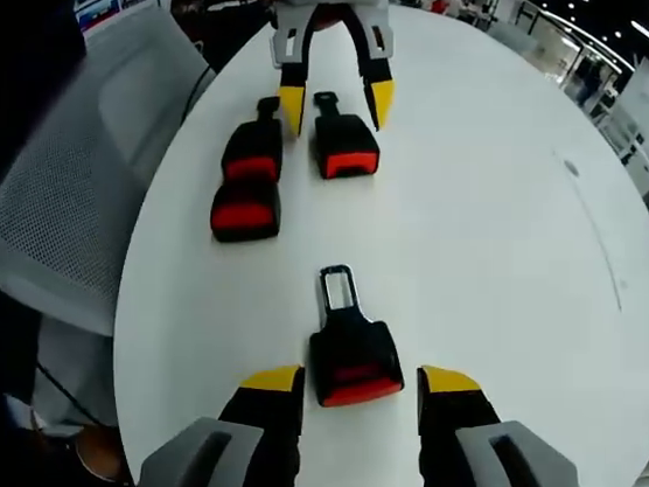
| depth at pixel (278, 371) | 0.09 m. |
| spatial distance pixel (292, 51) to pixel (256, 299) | 0.20 m. |
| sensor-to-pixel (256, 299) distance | 0.17 m. |
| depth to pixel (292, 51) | 0.16 m. |
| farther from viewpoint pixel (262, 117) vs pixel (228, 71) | Pixel (228, 71). |
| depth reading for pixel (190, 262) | 0.18 m. |
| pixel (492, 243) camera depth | 0.19 m. |
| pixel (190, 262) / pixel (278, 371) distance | 0.13 m. |
